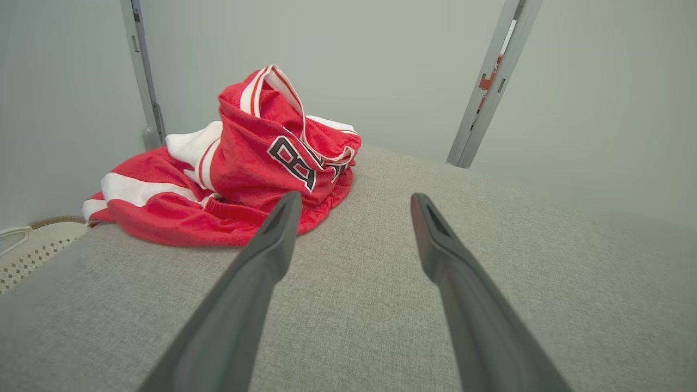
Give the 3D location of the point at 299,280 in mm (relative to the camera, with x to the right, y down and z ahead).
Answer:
(-42, 79, 226)

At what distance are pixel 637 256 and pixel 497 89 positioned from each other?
0.497 metres

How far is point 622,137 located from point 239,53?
3.472 ft

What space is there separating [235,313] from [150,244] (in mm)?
236

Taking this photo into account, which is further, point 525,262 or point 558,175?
point 558,175

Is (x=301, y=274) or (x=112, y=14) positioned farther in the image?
(x=112, y=14)

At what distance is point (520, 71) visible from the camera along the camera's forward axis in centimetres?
64.9

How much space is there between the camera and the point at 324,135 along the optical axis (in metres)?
0.311

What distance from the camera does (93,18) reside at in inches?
19.32

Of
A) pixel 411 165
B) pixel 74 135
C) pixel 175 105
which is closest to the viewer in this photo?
pixel 411 165

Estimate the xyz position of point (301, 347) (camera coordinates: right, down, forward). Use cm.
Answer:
(-3.3, 11.3, 18.6)

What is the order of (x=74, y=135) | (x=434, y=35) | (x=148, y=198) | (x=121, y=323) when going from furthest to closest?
(x=434, y=35) > (x=74, y=135) > (x=148, y=198) > (x=121, y=323)

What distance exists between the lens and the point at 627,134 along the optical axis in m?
0.665

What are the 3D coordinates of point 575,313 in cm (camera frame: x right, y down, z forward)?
(20.5, 11.4, 23.1)

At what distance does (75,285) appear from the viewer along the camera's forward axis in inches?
7.89

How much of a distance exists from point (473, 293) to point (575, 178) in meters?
0.927

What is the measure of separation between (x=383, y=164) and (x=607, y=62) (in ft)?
2.096

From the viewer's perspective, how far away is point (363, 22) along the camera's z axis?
657mm

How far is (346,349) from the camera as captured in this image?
0.188 m

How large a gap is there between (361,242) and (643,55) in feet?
2.707

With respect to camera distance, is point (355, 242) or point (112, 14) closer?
point (355, 242)

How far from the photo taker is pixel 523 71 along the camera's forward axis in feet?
2.124

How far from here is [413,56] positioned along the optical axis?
677mm
